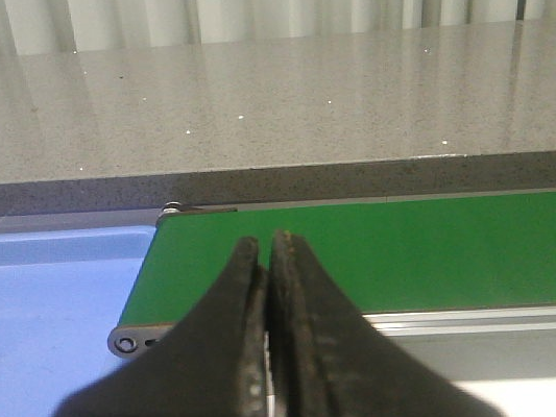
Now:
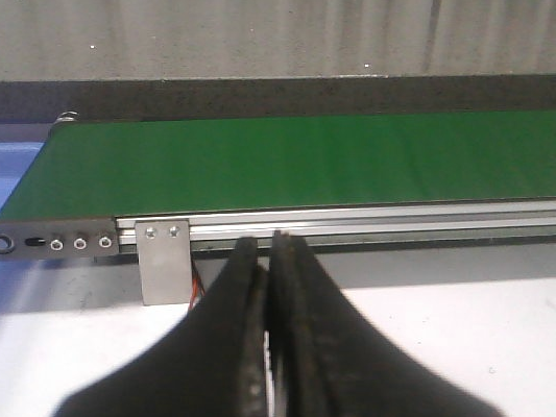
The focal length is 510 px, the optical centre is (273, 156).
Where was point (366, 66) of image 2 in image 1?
[444, 143]
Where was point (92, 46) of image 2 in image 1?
[187, 131]
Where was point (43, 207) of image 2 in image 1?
[158, 309]
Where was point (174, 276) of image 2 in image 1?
hidden
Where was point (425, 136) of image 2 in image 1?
[507, 222]
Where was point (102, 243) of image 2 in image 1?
hidden
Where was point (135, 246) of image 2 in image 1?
hidden
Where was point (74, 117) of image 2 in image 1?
[177, 207]
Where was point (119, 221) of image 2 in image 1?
hidden
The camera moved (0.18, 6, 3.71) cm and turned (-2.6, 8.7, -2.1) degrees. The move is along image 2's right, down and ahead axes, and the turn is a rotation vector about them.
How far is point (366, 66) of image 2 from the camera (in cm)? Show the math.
Same point in image 1: (444, 143)
Lens distortion: small
Corrected for the turn = (444, 143) rotated by (2.6, -8.7, 2.1) degrees = (362, 125)
Parallax in y = 125 - 66 = 59 px
Pixels from centre = 125 - 156 = -31 px
Depth = (focal length * move down - pixels from centre * move ahead) / parallax = (510 * 6 - (-31) * 3.71) / 59 = (3060 - (-115.01)) / 59 = 3175.01 / 59 = 53.8 cm
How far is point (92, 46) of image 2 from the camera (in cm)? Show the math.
Same point in image 1: (187, 131)
Lens distortion: small
Corrected for the turn = (187, 131) rotated by (2.6, -8.7, 2.1) degrees = (106, 102)
Parallax in y = 102 - 46 = 56 px
Pixels from centre = 102 - 156 = -54 px
Depth = (focal length * move down - pixels from centre * move ahead) / parallax = (510 * 6 - (-54) * 3.71) / 56 = (3060 - (-200.34)) / 56 = 3260.34 / 56 = 58.2 cm
